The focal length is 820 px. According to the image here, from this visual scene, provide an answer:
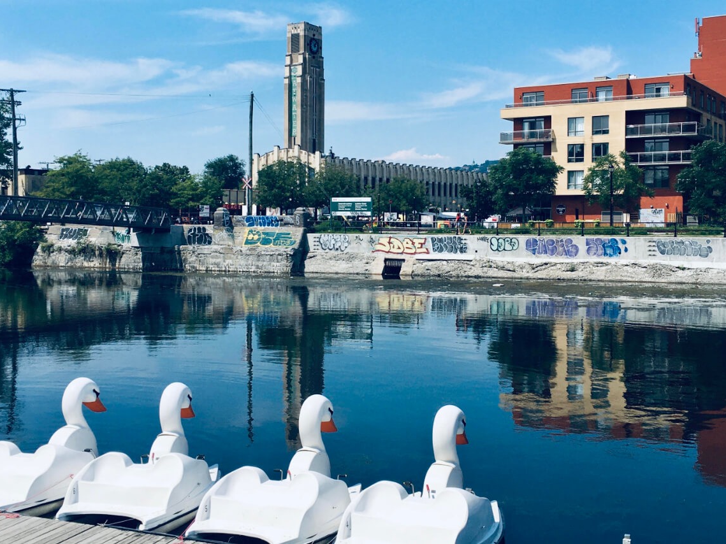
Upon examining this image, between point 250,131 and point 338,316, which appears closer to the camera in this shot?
point 338,316

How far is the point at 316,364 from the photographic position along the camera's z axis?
94.4 feet

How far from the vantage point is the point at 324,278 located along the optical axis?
6426 centimetres

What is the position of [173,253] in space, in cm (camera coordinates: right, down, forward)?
(-1721, -164, 7473)

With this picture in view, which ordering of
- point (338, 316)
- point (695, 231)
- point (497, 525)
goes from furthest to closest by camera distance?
point (695, 231) → point (338, 316) → point (497, 525)

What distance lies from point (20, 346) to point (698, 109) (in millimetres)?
63317

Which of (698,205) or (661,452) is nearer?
(661,452)

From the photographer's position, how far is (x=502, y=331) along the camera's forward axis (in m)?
36.2

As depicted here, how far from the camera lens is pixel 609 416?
21.2 meters

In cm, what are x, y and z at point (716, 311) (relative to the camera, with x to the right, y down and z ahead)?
(1779, 200, 4142)

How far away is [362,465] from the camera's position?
57.1 feet

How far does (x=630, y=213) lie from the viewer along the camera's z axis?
241ft

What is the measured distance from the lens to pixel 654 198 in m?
75.0

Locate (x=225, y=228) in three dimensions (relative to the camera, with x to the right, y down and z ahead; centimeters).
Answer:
(-1199, -382, 7216)

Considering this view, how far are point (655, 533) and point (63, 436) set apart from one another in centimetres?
1060

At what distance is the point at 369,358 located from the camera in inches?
1184

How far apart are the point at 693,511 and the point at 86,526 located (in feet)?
34.1

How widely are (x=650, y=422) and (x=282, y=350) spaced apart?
599 inches

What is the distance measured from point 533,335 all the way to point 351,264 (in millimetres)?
32764

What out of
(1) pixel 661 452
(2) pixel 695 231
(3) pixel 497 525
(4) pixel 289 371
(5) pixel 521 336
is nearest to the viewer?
(3) pixel 497 525

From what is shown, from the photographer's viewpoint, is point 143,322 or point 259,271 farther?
point 259,271

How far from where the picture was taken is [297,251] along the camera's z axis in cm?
6870

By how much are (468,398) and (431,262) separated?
40389 millimetres
